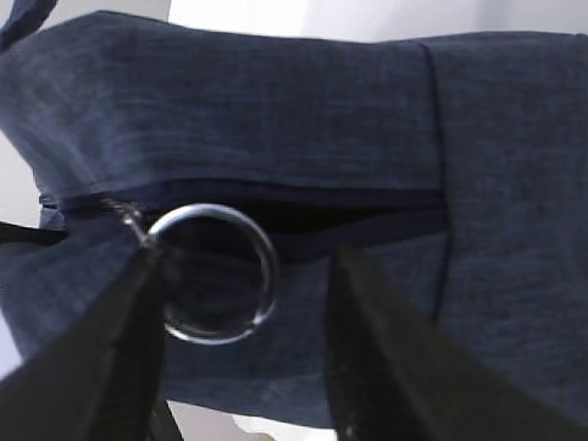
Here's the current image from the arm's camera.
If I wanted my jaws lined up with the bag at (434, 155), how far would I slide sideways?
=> 0.051 meters right
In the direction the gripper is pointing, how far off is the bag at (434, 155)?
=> around 0.040 meters
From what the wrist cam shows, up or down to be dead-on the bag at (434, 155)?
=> up
